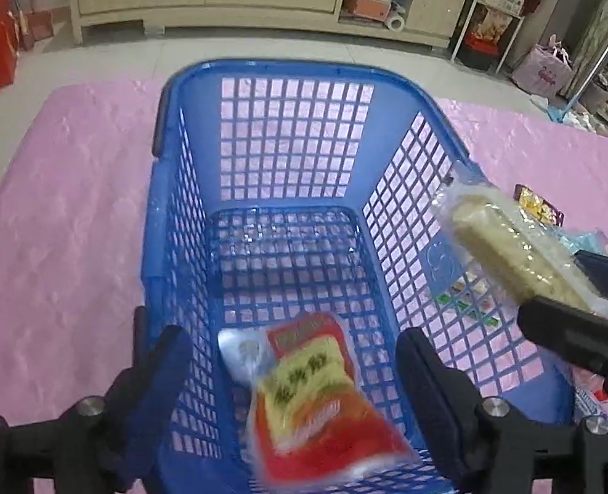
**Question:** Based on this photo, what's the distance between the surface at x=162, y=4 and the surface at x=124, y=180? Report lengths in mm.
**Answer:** 1235 mm

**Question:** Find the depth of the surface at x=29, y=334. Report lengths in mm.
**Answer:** 207 mm

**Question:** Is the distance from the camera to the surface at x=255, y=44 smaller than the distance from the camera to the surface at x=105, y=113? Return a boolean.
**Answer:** false

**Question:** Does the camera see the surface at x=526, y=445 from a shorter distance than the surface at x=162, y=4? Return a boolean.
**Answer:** true

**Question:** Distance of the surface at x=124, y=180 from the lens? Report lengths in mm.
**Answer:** 297 mm

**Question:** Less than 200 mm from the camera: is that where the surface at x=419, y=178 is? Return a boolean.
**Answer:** false

